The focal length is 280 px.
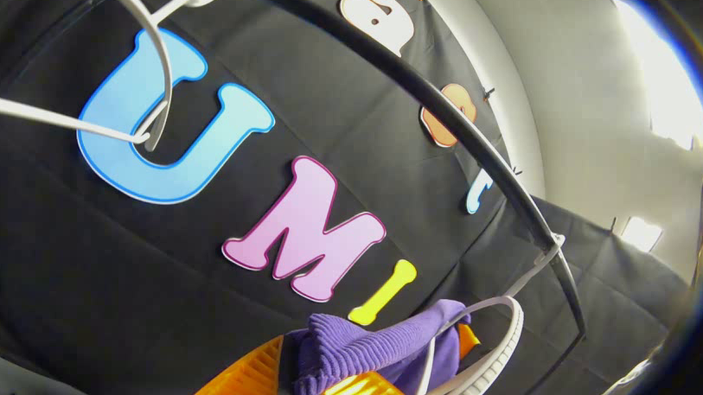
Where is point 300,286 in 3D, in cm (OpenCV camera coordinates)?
(-11.6, 24.2, 62.0)

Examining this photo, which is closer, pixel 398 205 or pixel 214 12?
pixel 214 12

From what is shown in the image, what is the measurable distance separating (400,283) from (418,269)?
0.281 ft

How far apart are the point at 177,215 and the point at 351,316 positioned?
60.9 cm

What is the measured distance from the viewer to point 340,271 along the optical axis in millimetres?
680

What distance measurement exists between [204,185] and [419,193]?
1.920ft

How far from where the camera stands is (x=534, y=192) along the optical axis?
1253 mm

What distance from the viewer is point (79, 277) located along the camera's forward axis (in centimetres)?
32.4

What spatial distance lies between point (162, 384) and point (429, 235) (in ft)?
3.197

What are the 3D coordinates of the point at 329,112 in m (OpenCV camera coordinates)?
(-0.042, -0.206, 0.565)

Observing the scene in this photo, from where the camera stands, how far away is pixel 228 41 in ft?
1.300

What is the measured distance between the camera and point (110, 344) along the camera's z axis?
0.373 meters

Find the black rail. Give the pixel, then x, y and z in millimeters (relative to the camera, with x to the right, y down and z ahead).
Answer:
(418, 93), at (45, -73, 160)

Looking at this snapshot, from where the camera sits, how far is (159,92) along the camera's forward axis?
351mm

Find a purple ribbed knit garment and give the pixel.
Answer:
(380, 348)

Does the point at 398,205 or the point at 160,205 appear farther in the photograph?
the point at 398,205

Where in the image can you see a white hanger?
(490,362)

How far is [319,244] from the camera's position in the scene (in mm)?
621

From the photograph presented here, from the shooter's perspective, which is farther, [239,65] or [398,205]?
[398,205]

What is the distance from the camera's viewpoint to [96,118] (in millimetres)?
296
